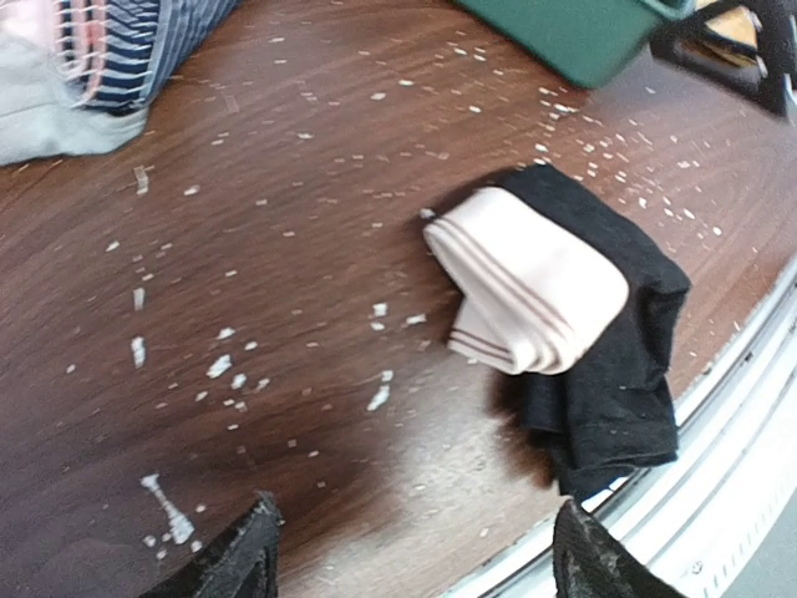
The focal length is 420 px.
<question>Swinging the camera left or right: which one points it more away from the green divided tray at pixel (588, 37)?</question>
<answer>left</answer>
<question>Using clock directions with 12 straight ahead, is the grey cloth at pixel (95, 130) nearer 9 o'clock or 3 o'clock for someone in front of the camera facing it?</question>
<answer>3 o'clock</answer>
